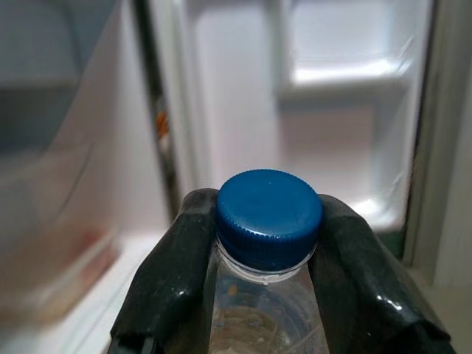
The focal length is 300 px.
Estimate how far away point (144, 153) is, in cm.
49.7
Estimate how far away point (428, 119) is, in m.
0.418
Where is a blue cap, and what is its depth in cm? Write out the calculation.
Position in the image: (269, 212)
Edges: (216, 220), (320, 220)
Span in the image = 320 − 216 = 104 px
Physical span ≈ 2.6 cm
Distance from the camera = focal length × physical span / span in the image = 300 × 2.6 / 104 = 7.5 cm
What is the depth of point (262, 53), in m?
0.422
